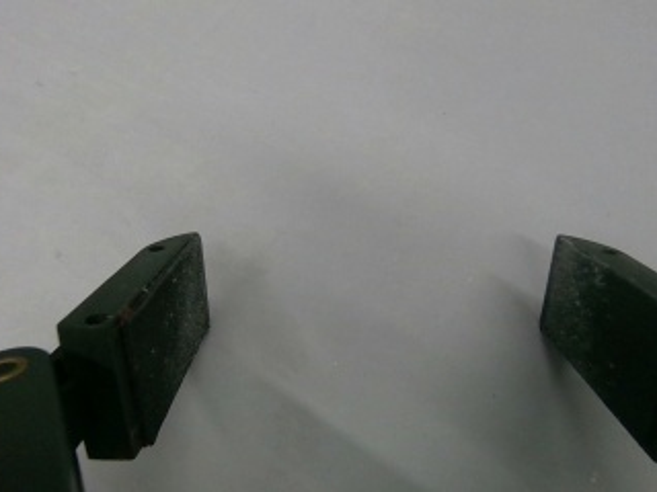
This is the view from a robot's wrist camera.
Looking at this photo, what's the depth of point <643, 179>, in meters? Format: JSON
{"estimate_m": 0.121}
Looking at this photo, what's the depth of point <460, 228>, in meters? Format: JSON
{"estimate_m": 0.114}
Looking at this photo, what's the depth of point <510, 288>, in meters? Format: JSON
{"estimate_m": 0.106}
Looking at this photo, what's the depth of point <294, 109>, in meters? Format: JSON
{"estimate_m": 0.132}
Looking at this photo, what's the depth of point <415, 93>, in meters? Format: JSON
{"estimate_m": 0.135}
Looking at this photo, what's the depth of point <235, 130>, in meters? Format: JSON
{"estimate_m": 0.128}
